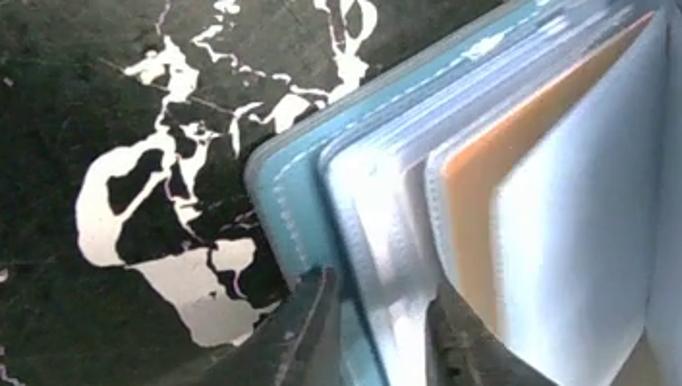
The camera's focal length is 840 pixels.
In this image, the depth of the spot at pixel (39, 222) is roughly twelve centimetres.
The scene depth at the orange-gold credit card located at (470, 209) is fourteen centimetres.
In this image, the depth of the spot at pixel (565, 136) is roughly fourteen centimetres.
